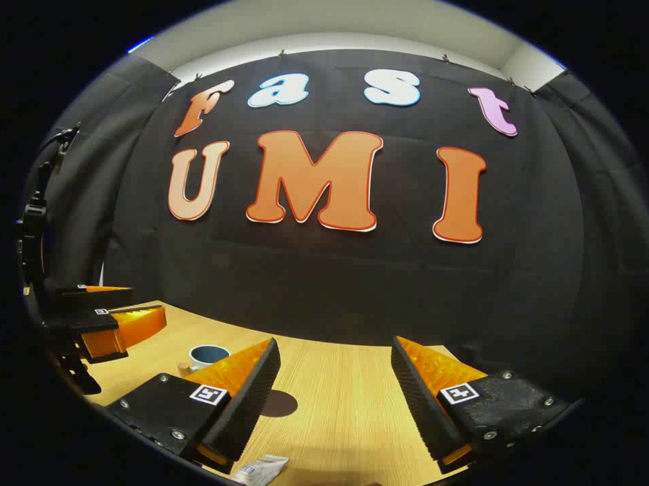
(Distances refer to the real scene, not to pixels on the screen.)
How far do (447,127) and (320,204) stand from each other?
44.7 cm

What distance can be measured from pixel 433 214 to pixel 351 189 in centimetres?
20.9

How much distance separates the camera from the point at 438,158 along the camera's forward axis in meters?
0.465

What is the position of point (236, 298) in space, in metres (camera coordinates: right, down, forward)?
(-0.263, 0.183, 0.589)

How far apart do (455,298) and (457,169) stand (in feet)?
1.251

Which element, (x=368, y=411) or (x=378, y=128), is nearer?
(x=368, y=411)

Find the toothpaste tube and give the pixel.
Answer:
(262,469)

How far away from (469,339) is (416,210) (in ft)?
1.497

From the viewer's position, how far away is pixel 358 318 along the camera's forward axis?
536 mm

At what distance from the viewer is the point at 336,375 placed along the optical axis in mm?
386

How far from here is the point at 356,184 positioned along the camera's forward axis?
500 mm

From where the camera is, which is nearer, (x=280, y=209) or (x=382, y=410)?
(x=382, y=410)

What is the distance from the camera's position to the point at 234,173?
22.33 inches

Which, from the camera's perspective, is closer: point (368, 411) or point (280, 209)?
point (368, 411)

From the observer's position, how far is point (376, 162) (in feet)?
1.614

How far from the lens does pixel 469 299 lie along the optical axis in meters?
0.472

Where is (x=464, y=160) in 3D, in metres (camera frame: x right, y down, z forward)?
(0.364, -0.253, 0.450)

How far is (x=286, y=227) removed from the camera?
54.5 centimetres
